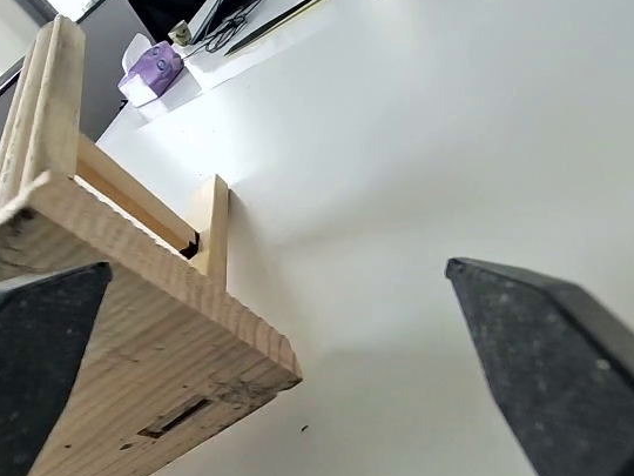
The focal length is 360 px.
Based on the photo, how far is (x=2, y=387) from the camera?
5.6 centimetres

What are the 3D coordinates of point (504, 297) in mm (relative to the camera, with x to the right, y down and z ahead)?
(36, 12, 72)

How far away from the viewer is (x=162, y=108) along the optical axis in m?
0.675

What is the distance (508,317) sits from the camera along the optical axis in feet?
0.234

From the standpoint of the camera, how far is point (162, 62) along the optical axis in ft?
2.362

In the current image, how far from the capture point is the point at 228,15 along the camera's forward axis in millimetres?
813

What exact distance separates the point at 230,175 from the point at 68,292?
0.309 meters

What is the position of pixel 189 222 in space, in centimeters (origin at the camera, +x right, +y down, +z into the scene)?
(-11.4, -1.4, 31.3)

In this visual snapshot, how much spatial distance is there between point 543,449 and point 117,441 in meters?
0.183

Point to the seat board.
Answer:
(144, 344)

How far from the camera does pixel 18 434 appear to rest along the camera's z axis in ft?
0.193

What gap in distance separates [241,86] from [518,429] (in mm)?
536

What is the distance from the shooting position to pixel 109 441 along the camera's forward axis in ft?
0.538

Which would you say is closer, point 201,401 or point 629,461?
point 629,461

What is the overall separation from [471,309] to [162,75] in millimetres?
804

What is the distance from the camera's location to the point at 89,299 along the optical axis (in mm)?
83

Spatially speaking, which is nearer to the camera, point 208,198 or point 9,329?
point 9,329

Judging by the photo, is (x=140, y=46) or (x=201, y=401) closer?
(x=201, y=401)
